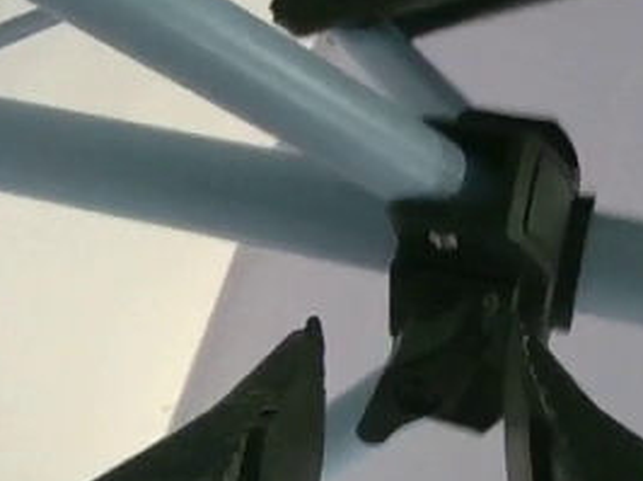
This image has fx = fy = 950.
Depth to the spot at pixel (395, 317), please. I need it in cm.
I'd estimate 15.7cm.

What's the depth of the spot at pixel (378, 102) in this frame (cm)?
Estimated at 14.0cm.

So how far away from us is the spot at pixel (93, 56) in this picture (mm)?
Maybe 437mm.

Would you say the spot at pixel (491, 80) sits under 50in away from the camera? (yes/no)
yes

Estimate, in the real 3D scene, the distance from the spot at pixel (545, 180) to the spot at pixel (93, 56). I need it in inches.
Looks like 12.8in.

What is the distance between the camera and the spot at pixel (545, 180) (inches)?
The depth is 5.9in.

